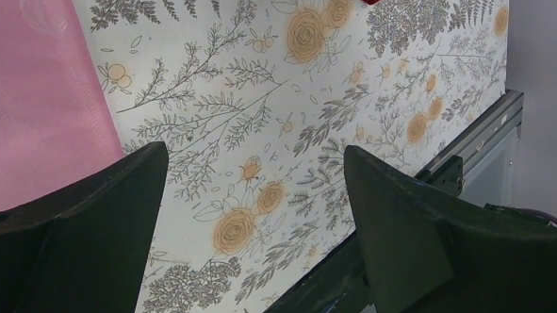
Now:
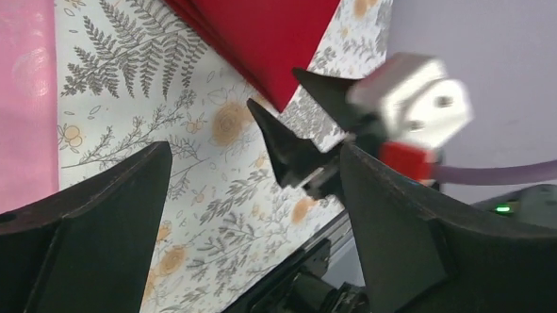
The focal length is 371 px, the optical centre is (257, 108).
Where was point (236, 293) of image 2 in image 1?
[352, 225]
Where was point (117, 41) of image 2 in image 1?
out of view
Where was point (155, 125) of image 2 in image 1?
[213, 50]
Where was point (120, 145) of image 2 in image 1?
[177, 79]
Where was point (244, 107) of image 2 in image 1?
[322, 12]
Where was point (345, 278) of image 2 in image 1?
[486, 199]
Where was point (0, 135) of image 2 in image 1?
[34, 85]
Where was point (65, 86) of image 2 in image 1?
[93, 19]
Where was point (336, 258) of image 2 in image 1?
[472, 177]
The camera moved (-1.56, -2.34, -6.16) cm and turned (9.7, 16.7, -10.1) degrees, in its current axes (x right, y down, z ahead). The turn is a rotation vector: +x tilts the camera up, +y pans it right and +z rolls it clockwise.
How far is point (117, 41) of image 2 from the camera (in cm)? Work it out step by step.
In image 1: out of view, so can't triangulate
Depth ≈ 26.3 cm
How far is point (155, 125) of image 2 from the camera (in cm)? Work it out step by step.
In image 1: (213, 50)
Lens distortion: small
Without the rotation = (213, 50) rotated by (-9.7, -16.7, 10.1) degrees = (104, 94)
Disparity in x = 104 - 155 = -51 px
Pixels from centre = 104 - 257 = -153 px
Depth = (focal length · move right - pixels from centre · move ahead) / disparity = (371 · (-1.56) - (-153) · (-6.16)) / (-51) = (-578.76 - 942.48) / (-51) = -1521.24 / (-51) = 29.8 cm
